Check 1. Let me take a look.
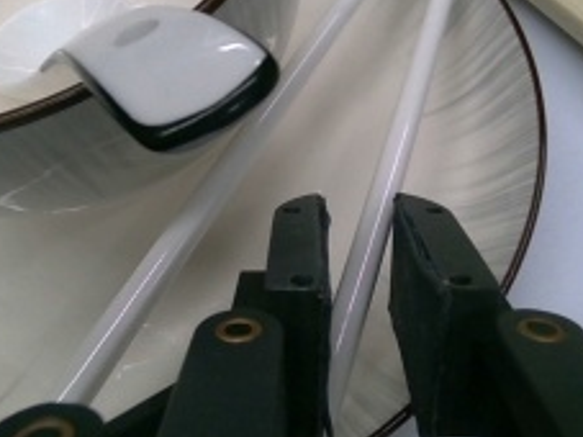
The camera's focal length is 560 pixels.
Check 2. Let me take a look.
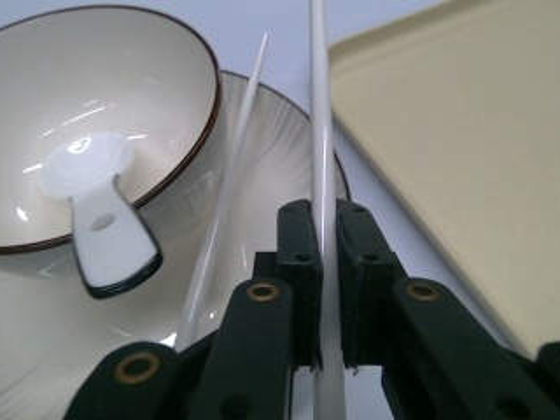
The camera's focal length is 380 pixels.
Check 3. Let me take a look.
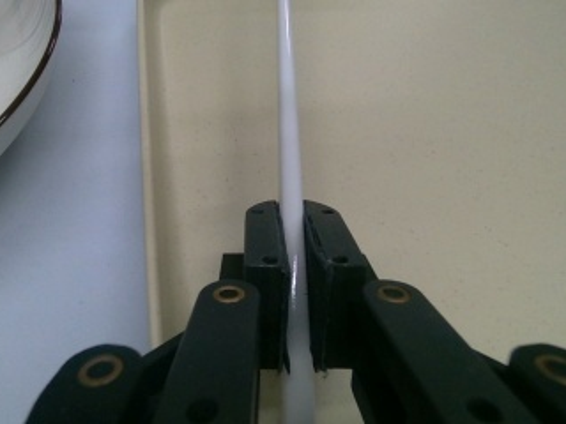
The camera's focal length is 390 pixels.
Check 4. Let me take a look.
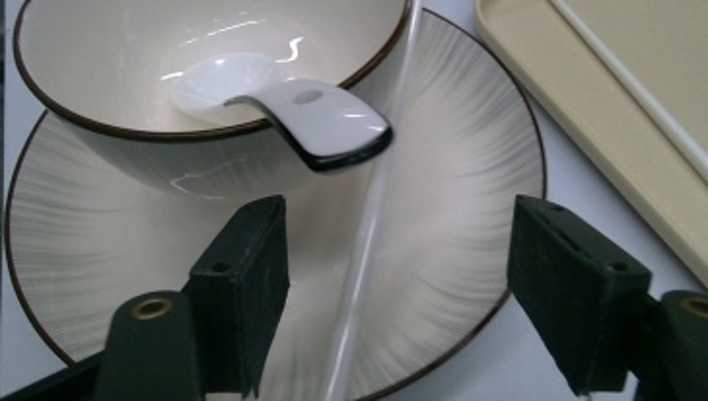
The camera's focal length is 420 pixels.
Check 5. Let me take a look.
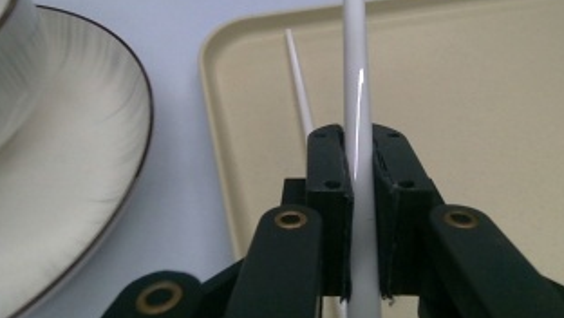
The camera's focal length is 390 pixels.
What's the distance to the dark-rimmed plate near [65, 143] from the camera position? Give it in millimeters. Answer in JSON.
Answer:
{"value_mm": 191}
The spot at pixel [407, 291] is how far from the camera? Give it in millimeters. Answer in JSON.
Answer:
{"value_mm": 79}
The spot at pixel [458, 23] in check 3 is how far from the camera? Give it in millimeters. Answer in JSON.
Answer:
{"value_mm": 187}
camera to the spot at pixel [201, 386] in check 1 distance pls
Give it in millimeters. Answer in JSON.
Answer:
{"value_mm": 61}
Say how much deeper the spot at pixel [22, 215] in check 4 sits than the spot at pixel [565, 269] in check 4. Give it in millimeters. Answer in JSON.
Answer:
{"value_mm": 63}
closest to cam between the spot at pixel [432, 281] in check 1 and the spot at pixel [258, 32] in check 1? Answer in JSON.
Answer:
{"value": "spot at pixel [432, 281] in check 1"}
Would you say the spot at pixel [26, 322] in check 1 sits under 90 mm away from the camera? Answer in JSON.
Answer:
{"value": false}
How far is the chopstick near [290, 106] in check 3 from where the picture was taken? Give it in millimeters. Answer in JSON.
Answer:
{"value_mm": 117}
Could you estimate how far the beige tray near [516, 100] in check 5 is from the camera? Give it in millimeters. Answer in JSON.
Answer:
{"value_mm": 212}
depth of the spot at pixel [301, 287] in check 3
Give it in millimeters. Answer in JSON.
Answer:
{"value_mm": 87}
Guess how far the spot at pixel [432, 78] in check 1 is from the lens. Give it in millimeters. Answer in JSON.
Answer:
{"value_mm": 148}
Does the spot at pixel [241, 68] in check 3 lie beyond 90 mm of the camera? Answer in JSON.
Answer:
{"value": true}
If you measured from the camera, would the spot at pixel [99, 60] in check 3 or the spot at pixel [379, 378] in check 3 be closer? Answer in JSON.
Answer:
{"value": "spot at pixel [379, 378] in check 3"}
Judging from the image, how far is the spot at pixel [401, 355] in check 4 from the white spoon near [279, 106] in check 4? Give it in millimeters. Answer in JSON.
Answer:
{"value_mm": 77}
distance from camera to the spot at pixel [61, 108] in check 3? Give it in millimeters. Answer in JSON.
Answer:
{"value_mm": 132}
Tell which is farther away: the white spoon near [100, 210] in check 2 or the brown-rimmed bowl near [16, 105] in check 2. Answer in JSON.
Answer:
{"value": "brown-rimmed bowl"}
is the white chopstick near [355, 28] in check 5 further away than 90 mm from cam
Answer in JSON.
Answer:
{"value": true}
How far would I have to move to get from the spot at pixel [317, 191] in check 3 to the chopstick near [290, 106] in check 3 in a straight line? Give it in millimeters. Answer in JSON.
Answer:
{"value_mm": 29}
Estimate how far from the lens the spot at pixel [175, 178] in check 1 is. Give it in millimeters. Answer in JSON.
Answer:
{"value_mm": 150}
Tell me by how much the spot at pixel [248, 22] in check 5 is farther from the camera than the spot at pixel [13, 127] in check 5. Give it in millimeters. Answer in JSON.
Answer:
{"value_mm": 73}
